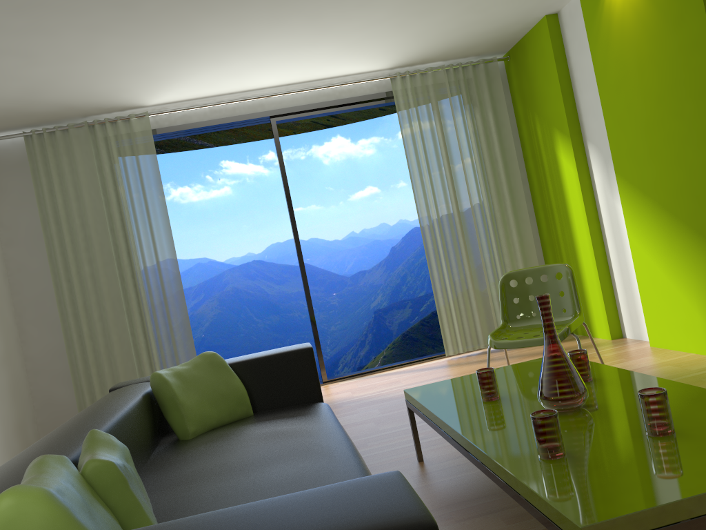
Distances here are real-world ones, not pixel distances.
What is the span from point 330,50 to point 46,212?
8.76 feet

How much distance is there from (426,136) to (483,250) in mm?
1150

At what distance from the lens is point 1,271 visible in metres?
5.00

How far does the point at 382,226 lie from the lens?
1167 cm

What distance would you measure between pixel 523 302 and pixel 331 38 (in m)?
2.35

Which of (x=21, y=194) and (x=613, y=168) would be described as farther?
(x=21, y=194)

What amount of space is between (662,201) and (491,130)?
78.0 inches

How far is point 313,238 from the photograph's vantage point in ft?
38.3

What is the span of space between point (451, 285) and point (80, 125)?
11.3 feet

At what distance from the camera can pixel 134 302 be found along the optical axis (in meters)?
5.09

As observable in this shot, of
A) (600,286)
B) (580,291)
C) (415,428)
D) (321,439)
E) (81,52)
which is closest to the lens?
(321,439)

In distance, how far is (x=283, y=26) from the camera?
408cm

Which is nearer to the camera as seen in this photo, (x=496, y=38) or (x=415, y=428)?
(x=415, y=428)

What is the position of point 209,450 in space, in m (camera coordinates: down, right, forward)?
(0.72, -0.56, 2.36)

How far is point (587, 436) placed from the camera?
1792 mm

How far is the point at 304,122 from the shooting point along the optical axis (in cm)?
1170

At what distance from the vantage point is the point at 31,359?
5093 millimetres

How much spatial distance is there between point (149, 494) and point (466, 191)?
13.6 ft

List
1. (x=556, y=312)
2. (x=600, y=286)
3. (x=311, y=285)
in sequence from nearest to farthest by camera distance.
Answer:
1. (x=556, y=312)
2. (x=600, y=286)
3. (x=311, y=285)

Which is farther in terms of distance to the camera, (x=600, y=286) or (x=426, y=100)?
(x=426, y=100)

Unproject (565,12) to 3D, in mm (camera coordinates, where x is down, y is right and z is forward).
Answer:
(-1966, 1654, 4770)

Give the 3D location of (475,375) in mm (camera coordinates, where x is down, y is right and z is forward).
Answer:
(528, 588, 2937)

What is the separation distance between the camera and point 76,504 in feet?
3.74
